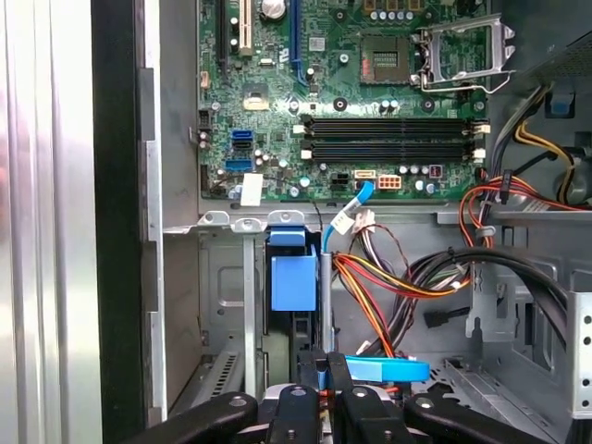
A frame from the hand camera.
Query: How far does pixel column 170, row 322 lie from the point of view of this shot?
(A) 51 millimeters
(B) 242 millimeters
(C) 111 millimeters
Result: B
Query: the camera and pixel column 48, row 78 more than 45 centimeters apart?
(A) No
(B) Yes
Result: A
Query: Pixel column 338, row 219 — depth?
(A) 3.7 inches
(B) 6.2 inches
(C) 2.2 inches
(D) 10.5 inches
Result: D
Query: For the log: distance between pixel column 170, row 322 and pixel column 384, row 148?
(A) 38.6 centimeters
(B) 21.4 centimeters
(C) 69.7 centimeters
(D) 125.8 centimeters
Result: B
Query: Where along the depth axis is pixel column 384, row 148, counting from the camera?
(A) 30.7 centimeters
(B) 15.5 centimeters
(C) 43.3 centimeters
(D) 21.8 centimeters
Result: A
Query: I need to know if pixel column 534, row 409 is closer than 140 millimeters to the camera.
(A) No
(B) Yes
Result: A
